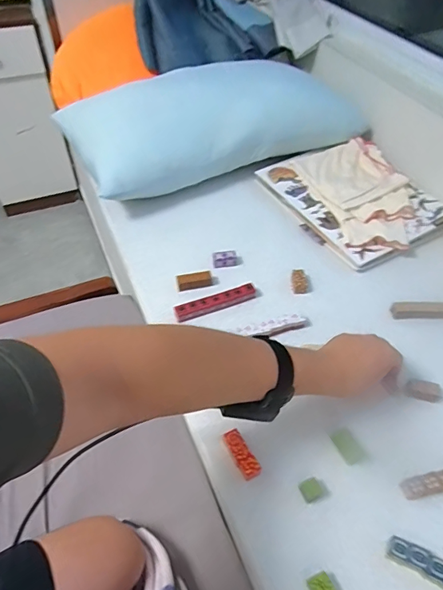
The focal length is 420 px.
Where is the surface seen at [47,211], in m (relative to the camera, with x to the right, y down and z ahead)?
(-0.929, -0.444, 2.262)

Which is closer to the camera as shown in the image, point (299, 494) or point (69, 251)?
point (299, 494)

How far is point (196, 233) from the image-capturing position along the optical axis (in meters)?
0.88

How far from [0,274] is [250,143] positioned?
1525mm

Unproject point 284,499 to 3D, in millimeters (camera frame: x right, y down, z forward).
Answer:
(79, 256, 531)

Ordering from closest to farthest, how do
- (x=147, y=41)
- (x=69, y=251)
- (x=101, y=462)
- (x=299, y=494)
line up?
(x=299, y=494), (x=101, y=462), (x=147, y=41), (x=69, y=251)

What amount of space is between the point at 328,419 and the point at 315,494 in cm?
10.6

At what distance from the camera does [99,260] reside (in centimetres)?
200.0

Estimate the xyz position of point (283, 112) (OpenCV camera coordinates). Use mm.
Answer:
(138, -407, 945)

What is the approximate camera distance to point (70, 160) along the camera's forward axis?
2.13 meters

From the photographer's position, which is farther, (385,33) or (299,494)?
(385,33)

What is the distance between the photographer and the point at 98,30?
120.9 centimetres

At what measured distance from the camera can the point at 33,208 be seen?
2.26 metres

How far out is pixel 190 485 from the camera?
2.428 feet

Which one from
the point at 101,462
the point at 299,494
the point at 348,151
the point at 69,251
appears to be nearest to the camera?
the point at 299,494

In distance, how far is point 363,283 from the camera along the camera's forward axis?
2.550 feet

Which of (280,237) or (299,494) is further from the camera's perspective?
(280,237)

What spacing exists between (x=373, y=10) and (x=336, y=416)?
1.20 metres

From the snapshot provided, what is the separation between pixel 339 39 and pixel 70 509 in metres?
1.24

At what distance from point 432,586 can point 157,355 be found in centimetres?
40.4

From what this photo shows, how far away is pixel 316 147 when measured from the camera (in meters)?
0.98

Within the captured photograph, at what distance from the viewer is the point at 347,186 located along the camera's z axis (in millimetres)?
900

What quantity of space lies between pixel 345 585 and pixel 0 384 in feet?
1.43
